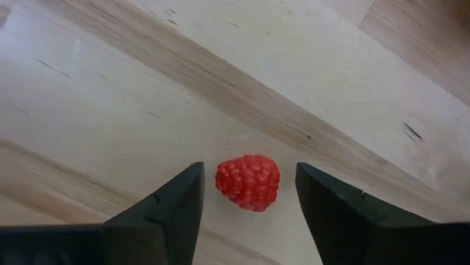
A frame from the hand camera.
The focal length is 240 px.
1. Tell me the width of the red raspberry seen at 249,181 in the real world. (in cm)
about 2.8 cm
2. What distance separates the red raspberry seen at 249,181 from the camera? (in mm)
about 100 mm
